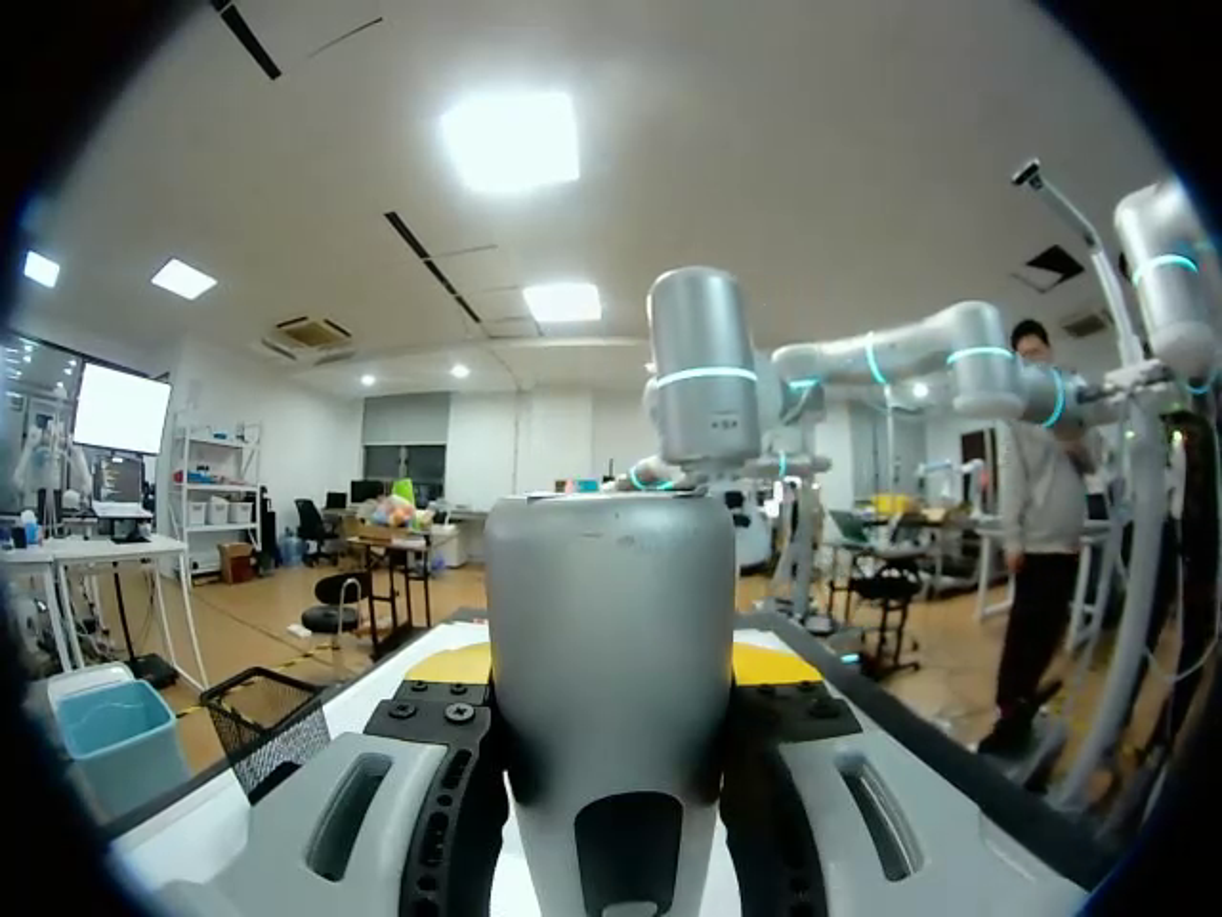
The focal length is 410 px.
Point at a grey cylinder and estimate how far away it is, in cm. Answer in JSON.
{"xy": [697, 316], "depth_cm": 34.2}
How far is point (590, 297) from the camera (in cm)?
309.6
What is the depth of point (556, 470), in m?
4.976
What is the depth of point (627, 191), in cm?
184.8
